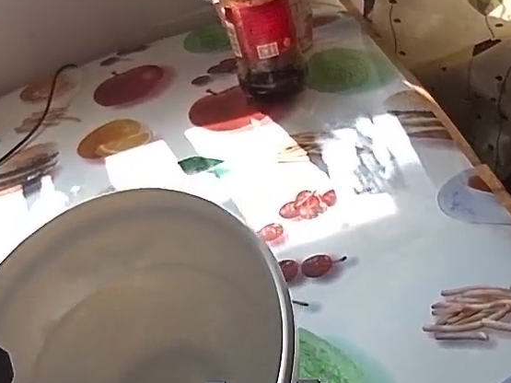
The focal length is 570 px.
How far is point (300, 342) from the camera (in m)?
0.318
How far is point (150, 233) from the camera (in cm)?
17.5
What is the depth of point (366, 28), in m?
0.581
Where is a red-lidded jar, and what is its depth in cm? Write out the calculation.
Position in the image: (261, 32)
Edge pixels: (227, 30), (293, 11)
Apparent size = sqrt((293 - 227)^2 + (30 - 11)^2) = 69 px
Physical size ≈ 5.9 cm
Distance = focal length * physical size / apparent size = 570 * 5.9 / 69 = 48.7 cm
